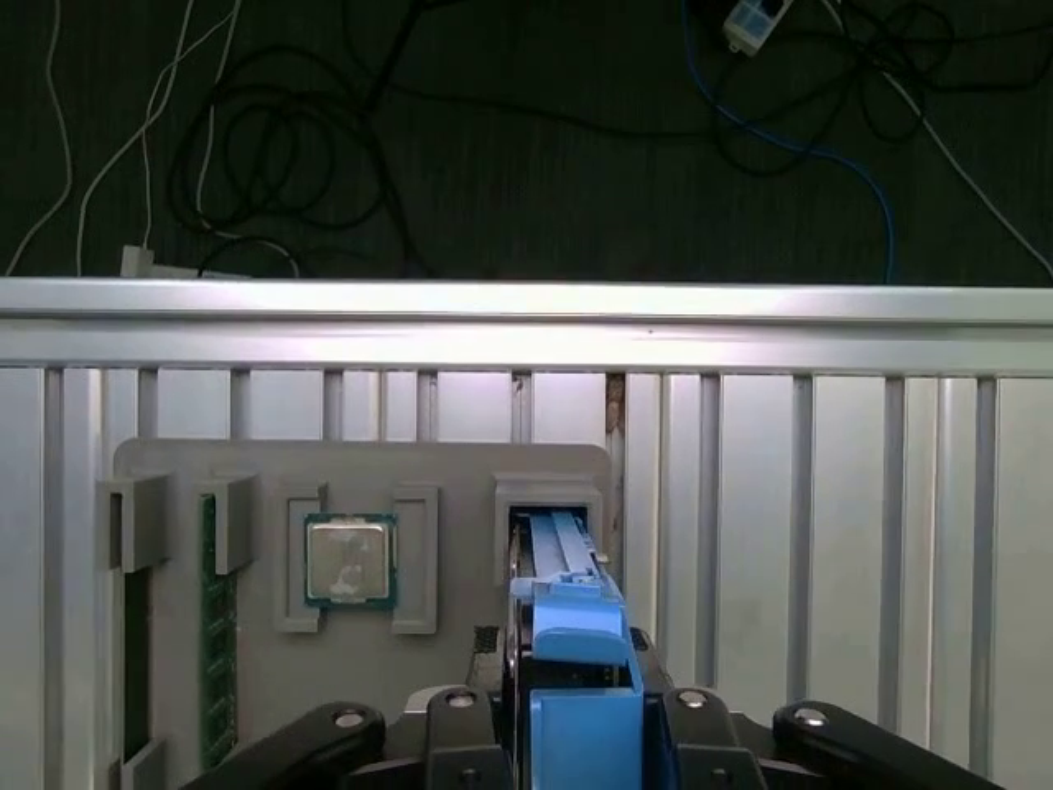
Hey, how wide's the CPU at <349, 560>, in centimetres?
Just about 3.7 centimetres.
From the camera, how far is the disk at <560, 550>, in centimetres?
It's about 18.4 centimetres away.
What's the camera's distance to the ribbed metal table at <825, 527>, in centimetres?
27.9 centimetres or so.
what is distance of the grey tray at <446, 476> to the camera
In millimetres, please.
268 millimetres, roughly.
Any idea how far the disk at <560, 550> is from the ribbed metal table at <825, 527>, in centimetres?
Straight line: 15.3 centimetres.
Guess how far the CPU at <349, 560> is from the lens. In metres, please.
Depth: 0.257 metres.
